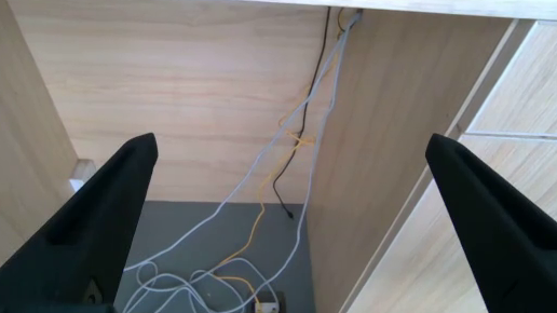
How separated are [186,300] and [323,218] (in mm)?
470

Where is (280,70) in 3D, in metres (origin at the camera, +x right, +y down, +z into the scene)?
(0.005, -0.212, 0.910)

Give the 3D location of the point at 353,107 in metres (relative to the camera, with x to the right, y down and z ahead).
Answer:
(0.159, -0.103, 0.778)

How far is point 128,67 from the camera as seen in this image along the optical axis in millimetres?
898

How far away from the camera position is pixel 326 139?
0.99 m

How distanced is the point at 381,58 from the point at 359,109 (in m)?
0.13

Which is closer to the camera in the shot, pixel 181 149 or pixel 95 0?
pixel 95 0

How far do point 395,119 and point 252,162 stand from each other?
63.9 cm

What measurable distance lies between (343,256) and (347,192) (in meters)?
0.14

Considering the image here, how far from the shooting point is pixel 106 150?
43.38 inches

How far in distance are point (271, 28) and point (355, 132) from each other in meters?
0.31

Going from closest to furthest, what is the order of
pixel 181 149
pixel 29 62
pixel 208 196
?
pixel 29 62 < pixel 181 149 < pixel 208 196

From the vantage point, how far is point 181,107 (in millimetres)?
988

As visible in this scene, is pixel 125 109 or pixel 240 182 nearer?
pixel 125 109

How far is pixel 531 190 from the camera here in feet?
1.48

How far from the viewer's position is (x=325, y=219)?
0.99 meters

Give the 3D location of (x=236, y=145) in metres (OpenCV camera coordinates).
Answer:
(-0.123, -0.032, 1.090)

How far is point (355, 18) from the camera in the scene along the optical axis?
0.77m

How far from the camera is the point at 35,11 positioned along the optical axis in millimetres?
792

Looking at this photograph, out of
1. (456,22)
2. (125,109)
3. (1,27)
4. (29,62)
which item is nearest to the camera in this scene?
(456,22)

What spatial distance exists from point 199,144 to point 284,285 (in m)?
0.50

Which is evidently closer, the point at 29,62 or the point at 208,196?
the point at 29,62

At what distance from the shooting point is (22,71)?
0.83 metres
